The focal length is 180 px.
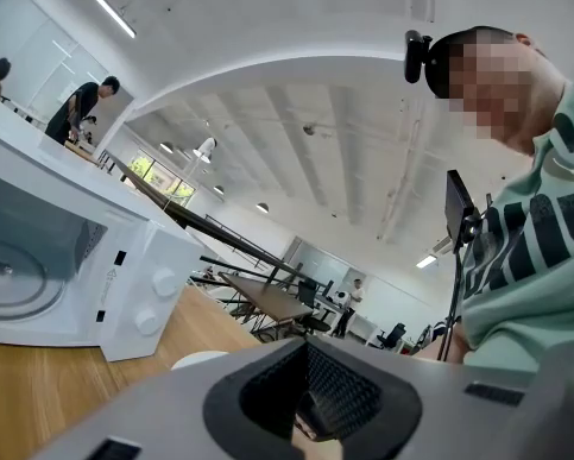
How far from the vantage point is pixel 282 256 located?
616.5 centimetres

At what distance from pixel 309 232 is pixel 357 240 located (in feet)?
5.54

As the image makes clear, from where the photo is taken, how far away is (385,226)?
472.2 centimetres

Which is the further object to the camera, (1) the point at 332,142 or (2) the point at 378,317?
(2) the point at 378,317

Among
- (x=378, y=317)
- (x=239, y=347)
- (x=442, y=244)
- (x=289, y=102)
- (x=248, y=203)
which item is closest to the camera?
(x=239, y=347)

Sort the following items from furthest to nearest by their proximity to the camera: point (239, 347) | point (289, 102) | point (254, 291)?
1. point (289, 102)
2. point (254, 291)
3. point (239, 347)

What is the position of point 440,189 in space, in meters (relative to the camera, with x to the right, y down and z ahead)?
(2.719, -0.791, 2.582)

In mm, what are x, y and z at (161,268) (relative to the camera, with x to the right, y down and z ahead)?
(-180, 51, 227)

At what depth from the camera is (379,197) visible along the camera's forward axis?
13.787ft

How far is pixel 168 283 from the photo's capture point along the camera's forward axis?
0.778 ft

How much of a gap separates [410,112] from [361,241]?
14.979 feet

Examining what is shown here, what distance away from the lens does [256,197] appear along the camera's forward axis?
7.20m

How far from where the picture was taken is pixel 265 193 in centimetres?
720.9

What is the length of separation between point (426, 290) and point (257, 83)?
6.57m

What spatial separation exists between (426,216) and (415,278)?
2.62m

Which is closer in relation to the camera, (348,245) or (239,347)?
(239,347)

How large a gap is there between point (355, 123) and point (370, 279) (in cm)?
462.1

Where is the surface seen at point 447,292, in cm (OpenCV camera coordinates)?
(498.1, 187.3, 416.1)

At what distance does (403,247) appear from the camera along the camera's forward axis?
5324 millimetres

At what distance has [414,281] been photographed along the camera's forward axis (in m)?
4.87

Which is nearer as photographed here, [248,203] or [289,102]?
[289,102]

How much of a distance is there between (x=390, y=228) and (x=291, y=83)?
471.0 centimetres

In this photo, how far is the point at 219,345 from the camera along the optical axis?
17.18 inches
